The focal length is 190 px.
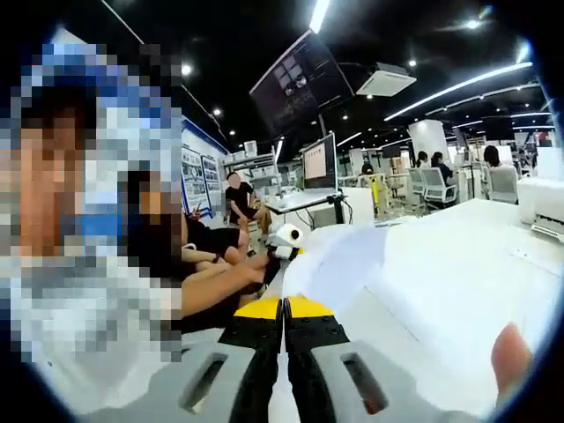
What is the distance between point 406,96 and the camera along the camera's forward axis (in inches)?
117.73

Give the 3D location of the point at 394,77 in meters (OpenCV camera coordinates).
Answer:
(1.868, -2.272, 2.041)

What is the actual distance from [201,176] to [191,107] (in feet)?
4.508

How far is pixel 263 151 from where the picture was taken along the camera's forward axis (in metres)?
4.803

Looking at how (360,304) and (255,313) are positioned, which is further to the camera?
(360,304)

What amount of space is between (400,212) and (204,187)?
12.848 feet

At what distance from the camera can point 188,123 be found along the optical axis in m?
2.708

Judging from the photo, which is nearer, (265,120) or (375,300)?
(375,300)

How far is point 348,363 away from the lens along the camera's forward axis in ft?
0.155

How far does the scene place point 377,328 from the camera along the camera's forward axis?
207 mm

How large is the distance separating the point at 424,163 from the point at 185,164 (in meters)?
4.255

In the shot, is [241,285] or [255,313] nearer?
[255,313]

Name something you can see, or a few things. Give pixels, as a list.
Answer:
- table [458, 292]
- white printer [542, 207]

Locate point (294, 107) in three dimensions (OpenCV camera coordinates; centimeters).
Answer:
(5.7, -50.0, 77.5)

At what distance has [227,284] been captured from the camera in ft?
1.322

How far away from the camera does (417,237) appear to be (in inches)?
18.01

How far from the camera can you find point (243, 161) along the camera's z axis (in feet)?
14.595

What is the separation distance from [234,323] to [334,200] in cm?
70.3
